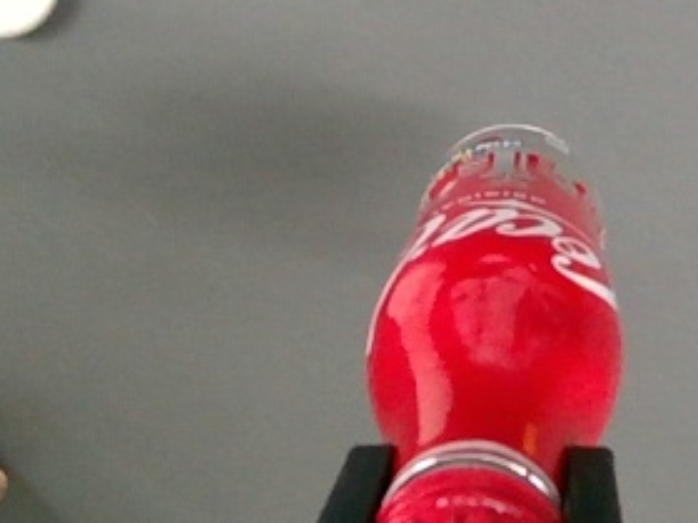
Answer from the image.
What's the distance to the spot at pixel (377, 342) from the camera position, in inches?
Around 7.1 inches.
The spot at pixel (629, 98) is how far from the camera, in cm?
Around 47.0 centimeters.
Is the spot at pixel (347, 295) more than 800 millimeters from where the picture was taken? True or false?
False.
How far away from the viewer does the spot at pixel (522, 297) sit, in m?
Around 0.168 meters.
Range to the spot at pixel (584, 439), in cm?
Around 16.3 centimeters.
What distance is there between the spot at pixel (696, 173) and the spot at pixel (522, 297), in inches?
Around 13.6 inches.
